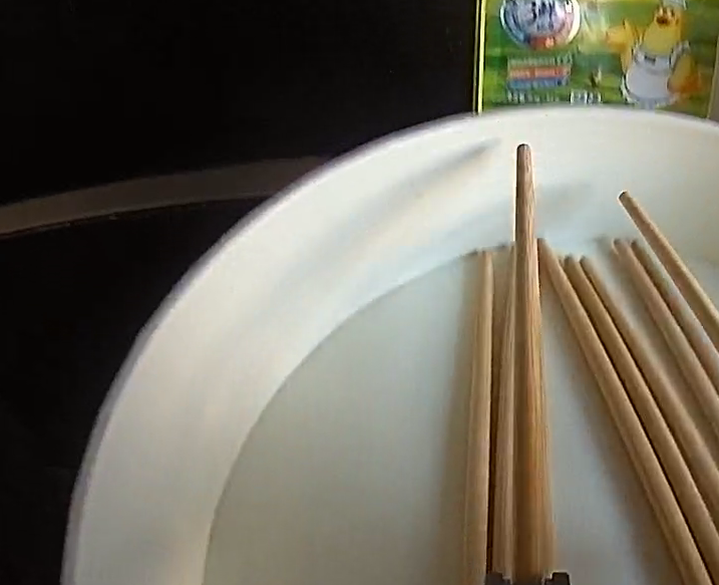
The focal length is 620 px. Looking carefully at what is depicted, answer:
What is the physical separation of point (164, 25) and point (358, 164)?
138mm

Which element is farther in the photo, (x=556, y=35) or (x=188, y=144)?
(x=188, y=144)

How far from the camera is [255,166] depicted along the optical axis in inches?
11.93

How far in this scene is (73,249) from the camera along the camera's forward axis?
306mm

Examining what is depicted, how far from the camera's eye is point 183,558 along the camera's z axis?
0.161 meters

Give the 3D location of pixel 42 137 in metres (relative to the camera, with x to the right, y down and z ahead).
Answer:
(-0.177, -0.092, 0.301)

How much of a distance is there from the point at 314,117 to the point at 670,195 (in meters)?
0.160

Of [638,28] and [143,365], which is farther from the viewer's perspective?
[638,28]

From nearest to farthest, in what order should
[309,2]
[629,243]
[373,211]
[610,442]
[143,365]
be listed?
[143,365] < [610,442] < [373,211] < [629,243] < [309,2]

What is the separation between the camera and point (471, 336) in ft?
0.666

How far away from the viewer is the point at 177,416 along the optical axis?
0.162m

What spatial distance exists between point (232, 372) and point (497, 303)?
92 mm

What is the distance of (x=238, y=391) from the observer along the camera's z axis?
0.610 feet

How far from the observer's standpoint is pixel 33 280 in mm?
299

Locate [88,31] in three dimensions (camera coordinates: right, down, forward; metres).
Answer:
(-0.132, -0.126, 0.251)

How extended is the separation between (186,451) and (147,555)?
0.032 metres

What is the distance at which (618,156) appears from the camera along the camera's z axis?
0.637ft

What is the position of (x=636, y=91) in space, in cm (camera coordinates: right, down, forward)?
(13.1, -10.8, 27.9)

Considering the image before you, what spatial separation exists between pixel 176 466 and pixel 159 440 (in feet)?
0.039

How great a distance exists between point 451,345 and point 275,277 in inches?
2.49

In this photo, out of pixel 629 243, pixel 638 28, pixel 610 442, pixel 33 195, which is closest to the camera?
pixel 610 442

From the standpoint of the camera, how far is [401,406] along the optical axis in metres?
0.191

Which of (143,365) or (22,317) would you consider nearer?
(143,365)
